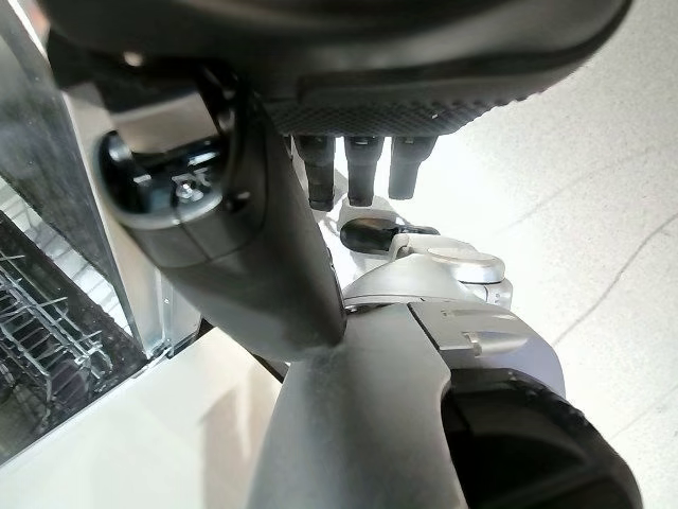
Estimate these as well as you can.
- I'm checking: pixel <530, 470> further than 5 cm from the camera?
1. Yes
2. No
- 1.
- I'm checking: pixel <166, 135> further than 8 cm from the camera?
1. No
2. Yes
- 1.
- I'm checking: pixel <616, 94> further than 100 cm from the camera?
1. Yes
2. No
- 2.
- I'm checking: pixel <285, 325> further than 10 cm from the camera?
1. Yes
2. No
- 2.
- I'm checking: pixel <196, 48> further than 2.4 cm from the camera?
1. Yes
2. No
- 1.
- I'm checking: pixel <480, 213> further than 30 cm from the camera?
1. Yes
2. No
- 1.
